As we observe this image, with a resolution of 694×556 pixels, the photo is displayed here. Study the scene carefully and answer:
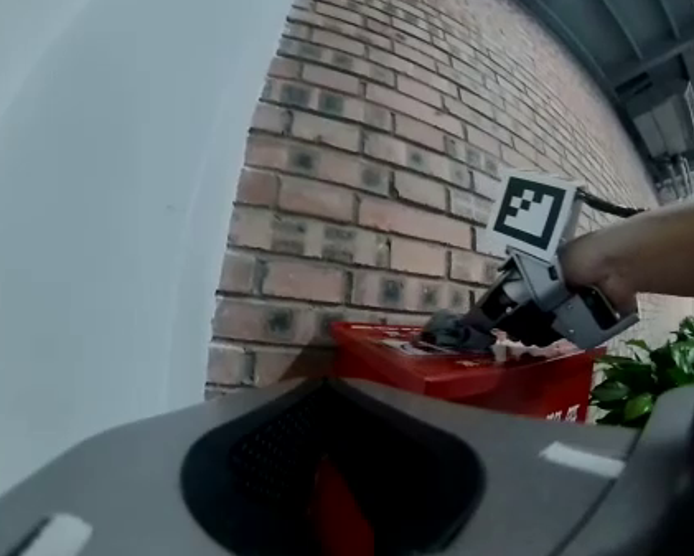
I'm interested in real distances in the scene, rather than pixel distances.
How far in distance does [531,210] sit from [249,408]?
23.4 cm

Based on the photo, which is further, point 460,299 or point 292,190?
point 460,299

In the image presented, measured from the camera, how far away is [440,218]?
424 millimetres

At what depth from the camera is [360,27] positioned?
1.317 ft

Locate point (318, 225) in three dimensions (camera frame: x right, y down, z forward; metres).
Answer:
(-0.039, -0.075, 0.343)

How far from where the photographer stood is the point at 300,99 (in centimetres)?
34.2

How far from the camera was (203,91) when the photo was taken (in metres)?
0.146

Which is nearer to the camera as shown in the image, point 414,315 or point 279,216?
point 279,216

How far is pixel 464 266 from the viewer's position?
43.7cm

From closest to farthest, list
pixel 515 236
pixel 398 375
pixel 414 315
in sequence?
pixel 398 375 < pixel 515 236 < pixel 414 315

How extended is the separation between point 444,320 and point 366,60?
1.653ft

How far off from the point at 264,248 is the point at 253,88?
0.226 m

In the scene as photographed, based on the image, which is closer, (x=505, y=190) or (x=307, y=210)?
(x=505, y=190)

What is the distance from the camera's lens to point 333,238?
1.149 ft

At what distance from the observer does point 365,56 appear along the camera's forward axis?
396mm

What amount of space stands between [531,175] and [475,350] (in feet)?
0.585

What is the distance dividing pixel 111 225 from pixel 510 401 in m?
0.328

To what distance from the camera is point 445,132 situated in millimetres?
449

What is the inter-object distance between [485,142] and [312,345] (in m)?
0.570

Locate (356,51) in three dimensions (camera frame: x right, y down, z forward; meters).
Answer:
(0.031, -0.455, 0.390)

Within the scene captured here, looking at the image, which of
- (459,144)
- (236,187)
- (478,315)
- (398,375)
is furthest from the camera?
(459,144)

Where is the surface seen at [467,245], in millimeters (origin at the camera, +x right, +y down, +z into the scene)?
(225, -59, 444)

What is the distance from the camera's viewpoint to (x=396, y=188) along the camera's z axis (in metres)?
0.394
